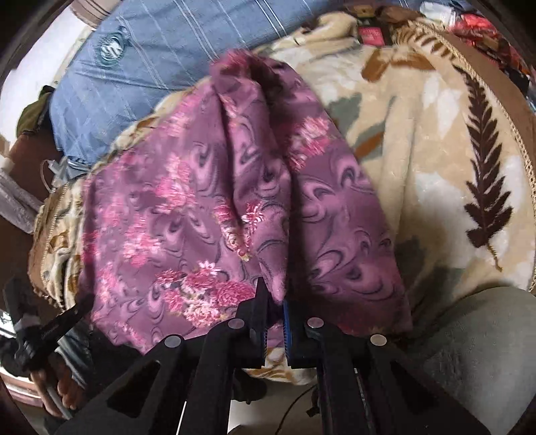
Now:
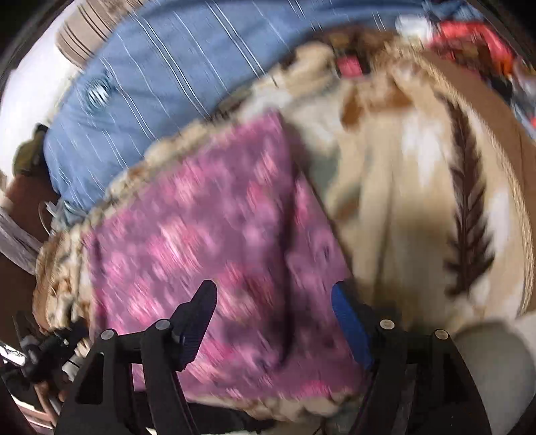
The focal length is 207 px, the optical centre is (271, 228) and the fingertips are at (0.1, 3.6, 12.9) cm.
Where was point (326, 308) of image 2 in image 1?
[349, 234]
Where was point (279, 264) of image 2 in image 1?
[287, 186]
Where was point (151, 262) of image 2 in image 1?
[154, 202]
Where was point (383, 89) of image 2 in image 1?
[405, 53]
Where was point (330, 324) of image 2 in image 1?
[356, 250]
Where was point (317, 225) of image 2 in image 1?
[341, 152]
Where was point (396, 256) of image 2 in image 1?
[419, 192]
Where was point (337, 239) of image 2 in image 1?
[362, 168]
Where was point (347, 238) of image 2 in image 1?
[371, 170]
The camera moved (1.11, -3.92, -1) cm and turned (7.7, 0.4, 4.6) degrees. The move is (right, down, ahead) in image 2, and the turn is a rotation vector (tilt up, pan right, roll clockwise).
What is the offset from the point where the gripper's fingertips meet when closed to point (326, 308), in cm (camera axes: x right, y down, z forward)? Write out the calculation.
Match in image 1: (349, 234)
Lens distortion: too large to triangulate
Depth by eye ≈ 14.1 cm
Right of the camera ≈ 4.0 cm
Down from the camera ≈ 5.9 cm
From the fingertips = (right, down, depth) - fingertips = (4.0, 5.9, 14.1) - (0.1, 3.6, 12.9) = (3.9, 2.3, 1.2) cm
Is that point where the fingertips would close? no
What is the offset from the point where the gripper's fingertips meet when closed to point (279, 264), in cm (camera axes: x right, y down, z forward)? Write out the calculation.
Match in image 1: (287, 186)
Lens distortion: small
Corrected for the turn = (287, 186) rotated by (-7.7, -0.4, -4.6) degrees = (283, 213)
Shift in y = 213 - 264 = -51 px
Pixels from centre = 213 - 228 = -15 px
Depth = (focal length · move down - pixels from centre · move ahead) / shift = (207 · (-3.92) - (-15) · (-1)) / (-51) = (-811.44 - 15) / (-51) = -826.44 / (-51) = 16.2 cm
Right of the camera = (x - centre x) · depth / focal length = (279 - 271) · 16.2 / 207 = 0.6 cm
Down from the camera = (y - centre y) · depth / focal length = (264 - 228) · 16.2 / 207 = 2.8 cm
From the fingertips = (right, down, depth) - fingertips = (0.6, 2.8, 16.2) - (0.1, 3.6, 12.9) = (0.5, -0.8, 3.3) cm
Is that point where the fingertips would close? no
